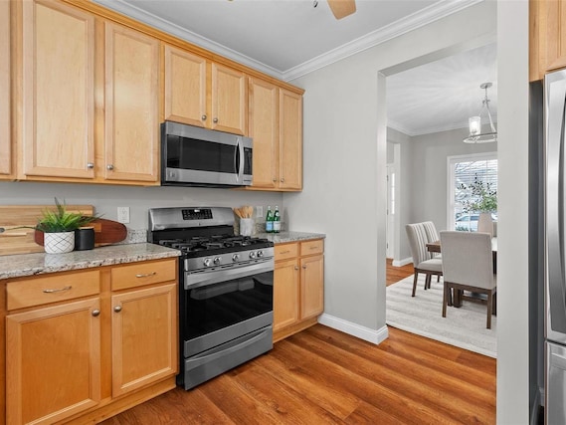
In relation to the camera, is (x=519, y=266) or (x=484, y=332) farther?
(x=484, y=332)

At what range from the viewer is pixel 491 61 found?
10.1ft

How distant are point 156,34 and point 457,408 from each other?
3120mm

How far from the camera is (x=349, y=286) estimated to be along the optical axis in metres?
2.89

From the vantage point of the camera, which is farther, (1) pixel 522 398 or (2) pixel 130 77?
(2) pixel 130 77

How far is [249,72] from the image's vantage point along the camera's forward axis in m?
2.73

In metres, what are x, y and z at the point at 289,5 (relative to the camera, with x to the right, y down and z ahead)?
(0.05, -1.51, 2.24)

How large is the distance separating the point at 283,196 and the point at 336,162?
2.69ft

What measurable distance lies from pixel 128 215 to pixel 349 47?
2371 millimetres

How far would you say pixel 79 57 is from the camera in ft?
6.24

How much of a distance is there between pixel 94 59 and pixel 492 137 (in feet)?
14.9

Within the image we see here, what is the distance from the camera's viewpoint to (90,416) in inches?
68.7

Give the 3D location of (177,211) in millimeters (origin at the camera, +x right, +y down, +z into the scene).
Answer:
(-870, -8, 2584)

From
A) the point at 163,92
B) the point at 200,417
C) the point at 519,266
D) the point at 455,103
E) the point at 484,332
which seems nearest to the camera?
the point at 519,266

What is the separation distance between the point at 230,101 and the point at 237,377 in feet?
7.08

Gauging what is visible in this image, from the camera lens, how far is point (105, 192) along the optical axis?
2.31 m

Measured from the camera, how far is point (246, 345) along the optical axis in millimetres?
2343

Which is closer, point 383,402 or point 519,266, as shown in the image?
point 519,266

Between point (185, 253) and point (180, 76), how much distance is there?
132 cm

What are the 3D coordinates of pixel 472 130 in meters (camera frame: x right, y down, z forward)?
(2.27, -0.97, 3.57)

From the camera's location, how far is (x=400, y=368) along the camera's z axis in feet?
7.43

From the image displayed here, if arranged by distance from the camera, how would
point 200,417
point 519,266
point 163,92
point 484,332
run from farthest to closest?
point 484,332 → point 163,92 → point 200,417 → point 519,266

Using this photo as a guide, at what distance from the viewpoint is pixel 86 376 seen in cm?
168
